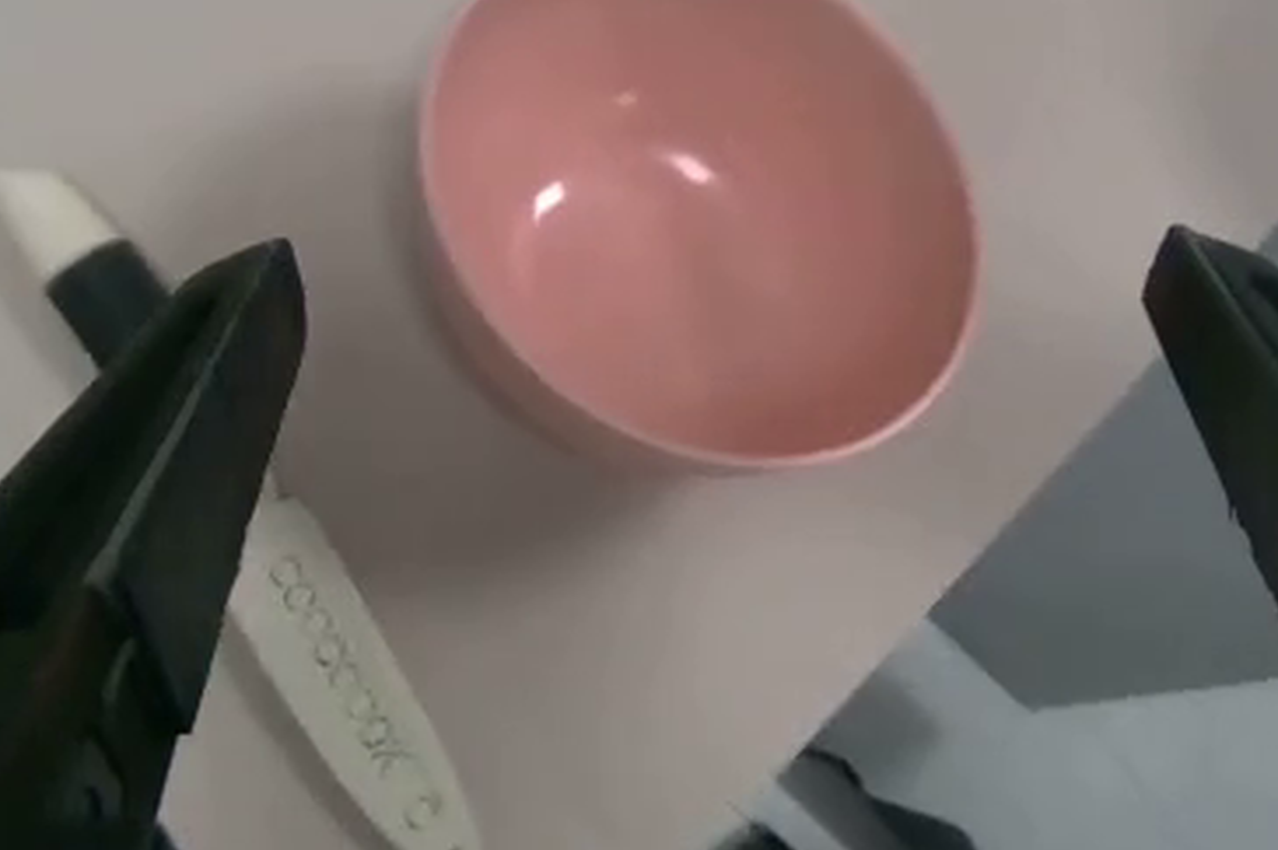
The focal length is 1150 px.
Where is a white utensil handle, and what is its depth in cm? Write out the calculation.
Location: (295, 603)
Edges: (311, 734), (404, 680)
Apparent size = √((404 − 311)² + (734 − 680)²) = 108 px
Actual size ≈ 2.3 cm
Depth = focal length × actual size / apparent size = 1150 × 2.3 / 108 = 24.5 cm
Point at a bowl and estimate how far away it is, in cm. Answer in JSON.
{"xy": [695, 169], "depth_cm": 33.9}
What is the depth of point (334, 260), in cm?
30.7
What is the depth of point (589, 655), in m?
0.289
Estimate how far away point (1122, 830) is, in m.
1.175
